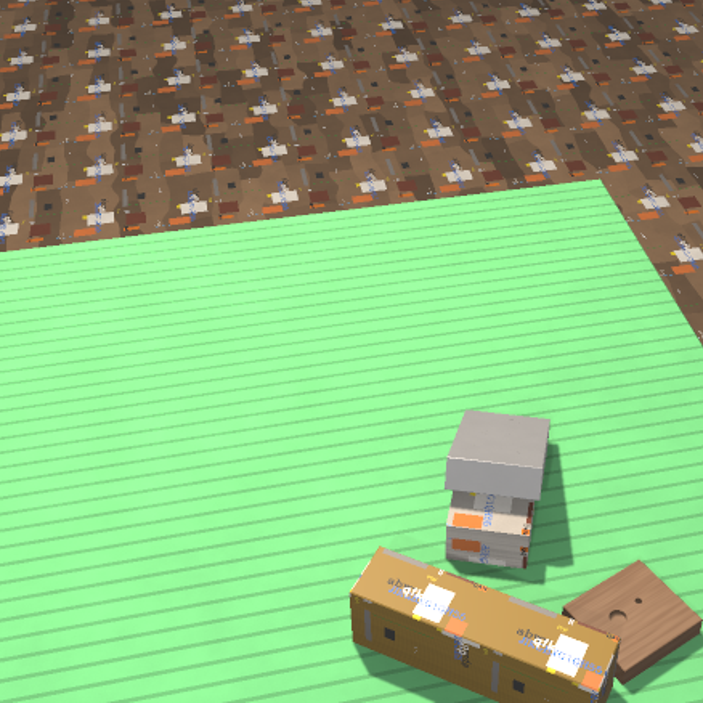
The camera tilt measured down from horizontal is 41°.
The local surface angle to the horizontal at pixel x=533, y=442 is 26°.
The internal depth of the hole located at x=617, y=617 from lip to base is 4 millimetres.
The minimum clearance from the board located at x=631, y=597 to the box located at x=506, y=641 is 6 millimetres.
